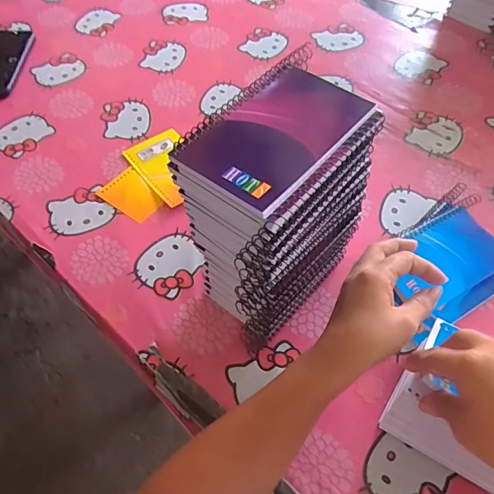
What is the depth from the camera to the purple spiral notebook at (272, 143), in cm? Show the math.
Edge pixels: (184, 201), (313, 74)
Actual size across the line of sight ≈ 12.9 cm
Size in the image = √((313 - 184)² + (201 - 74)²) = 181 px
Focal length ≈ 410 px
Depth = focal length · actual size / size in the image = 410 · 12.9 / 181 = 29.2 cm
